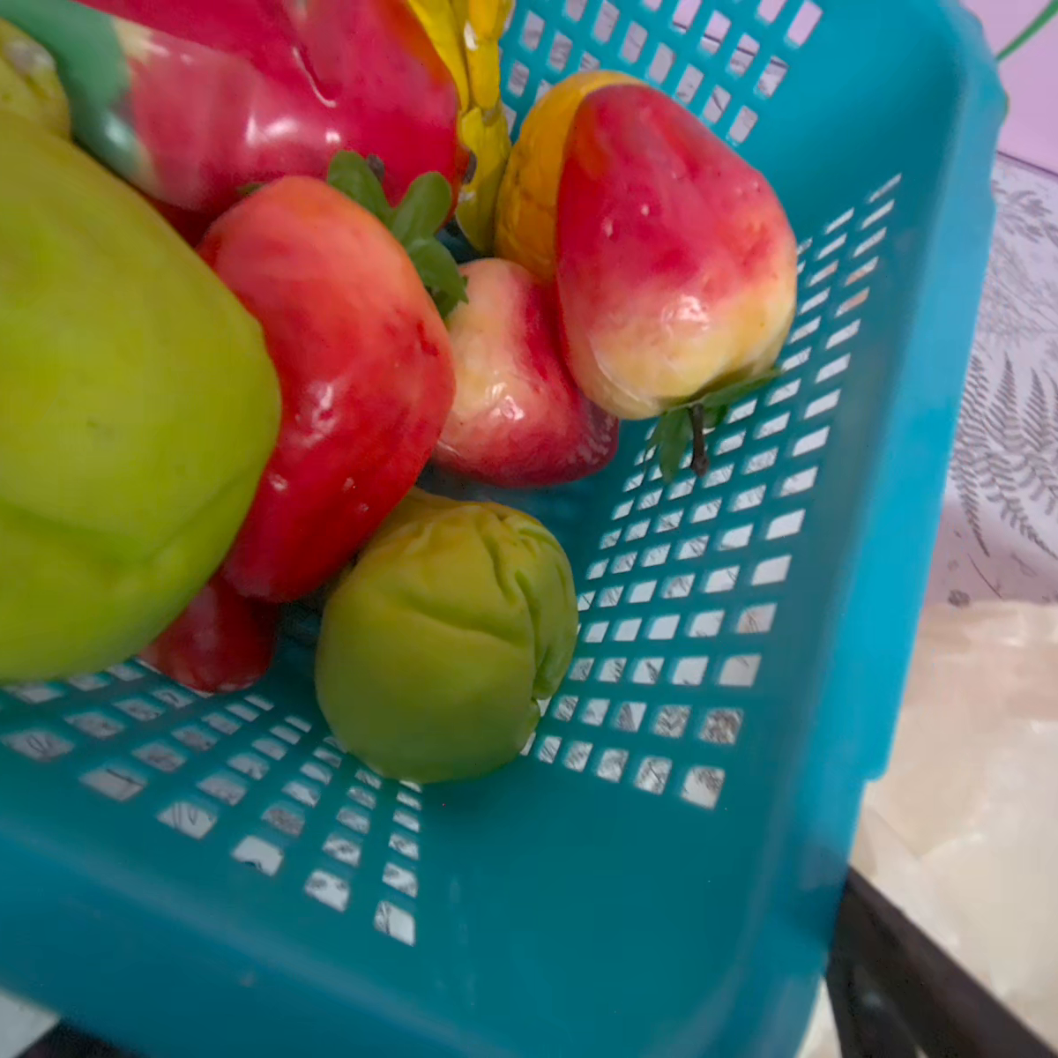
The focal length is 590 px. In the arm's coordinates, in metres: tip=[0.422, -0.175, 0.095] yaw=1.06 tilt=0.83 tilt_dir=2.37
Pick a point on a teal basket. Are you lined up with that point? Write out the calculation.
Teal basket: pixel (198, 923)
Where the gripper would land if it went straight down: (454, 839)
Offset right in the picture: about -0.044 m
Offset up in the picture: about 0.004 m
Picture right, in the arm's axes = (cos(yaw), sin(yaw)) = (cos(1.06), sin(1.06)) = (0.489, 0.872)
Picture up, in the arm's axes = (-sin(yaw), cos(yaw)) = (-0.872, 0.489)
Move = offset right * picture right + offset up * picture up = -0.044 * (0.489, 0.872) + 0.004 * (-0.872, 0.489) = (-0.025, -0.036) m
Target = tip + move = (0.422, -0.175) + (-0.025, -0.036) = (0.397, -0.211) m
Distance to move = sqrt((-0.025)^2 + (-0.036)^2) = 0.044 m
Lined up (within 0.02 m)? 0.044 >= 0.02, so no
